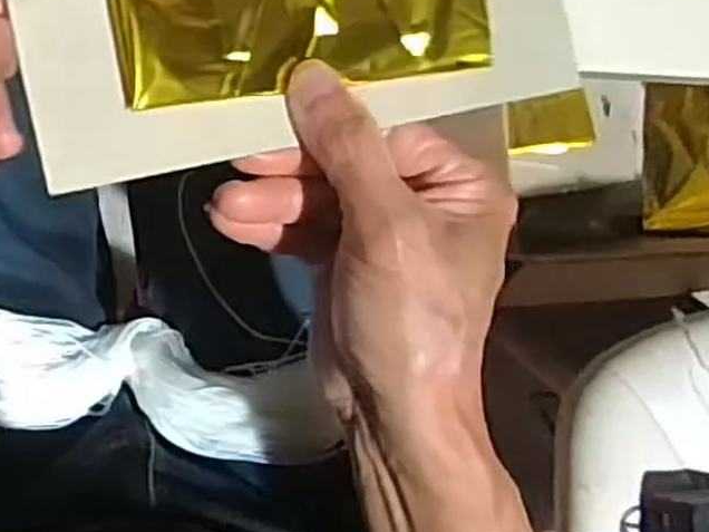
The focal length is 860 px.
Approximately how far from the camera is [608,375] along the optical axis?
0.746 m

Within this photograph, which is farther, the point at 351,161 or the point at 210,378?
the point at 210,378

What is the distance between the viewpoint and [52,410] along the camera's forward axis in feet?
1.370

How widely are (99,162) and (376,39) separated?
0.106m

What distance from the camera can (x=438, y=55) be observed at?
12.26 inches

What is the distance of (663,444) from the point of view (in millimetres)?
751

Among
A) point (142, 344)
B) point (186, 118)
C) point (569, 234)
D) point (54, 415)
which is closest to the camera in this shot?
point (186, 118)

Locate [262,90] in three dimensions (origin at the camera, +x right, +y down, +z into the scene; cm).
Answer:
(-3.3, -6.0, 29.8)

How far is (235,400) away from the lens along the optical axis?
43.0cm

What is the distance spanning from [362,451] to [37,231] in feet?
0.730

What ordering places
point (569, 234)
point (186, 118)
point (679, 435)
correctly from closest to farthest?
1. point (186, 118)
2. point (679, 435)
3. point (569, 234)

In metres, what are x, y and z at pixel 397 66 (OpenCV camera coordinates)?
(0.012, -0.068, 0.310)

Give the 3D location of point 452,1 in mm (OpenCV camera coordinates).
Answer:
(30, -89, 310)

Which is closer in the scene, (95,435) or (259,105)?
(259,105)

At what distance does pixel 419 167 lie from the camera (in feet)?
1.038

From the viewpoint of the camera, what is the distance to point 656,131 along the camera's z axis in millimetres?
1247

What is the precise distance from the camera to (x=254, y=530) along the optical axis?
1.332ft

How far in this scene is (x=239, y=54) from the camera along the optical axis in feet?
0.942

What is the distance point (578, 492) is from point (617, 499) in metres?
0.031

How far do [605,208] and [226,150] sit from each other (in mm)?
1036

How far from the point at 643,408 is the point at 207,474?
43.3 cm

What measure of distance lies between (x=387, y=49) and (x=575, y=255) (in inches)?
40.11

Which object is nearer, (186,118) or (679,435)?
(186,118)
